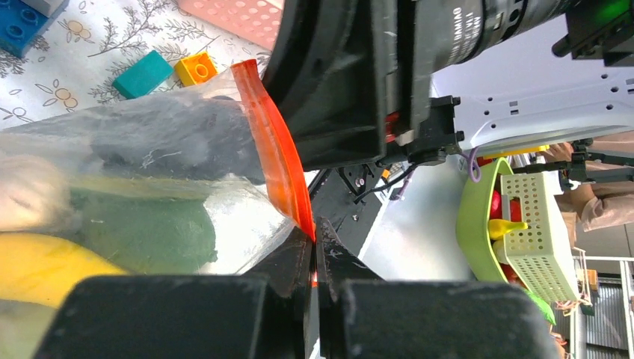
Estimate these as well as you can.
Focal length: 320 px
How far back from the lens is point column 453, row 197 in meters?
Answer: 0.734 metres
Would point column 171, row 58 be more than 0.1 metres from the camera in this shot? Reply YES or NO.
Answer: YES
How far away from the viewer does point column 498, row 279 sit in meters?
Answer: 0.690 metres
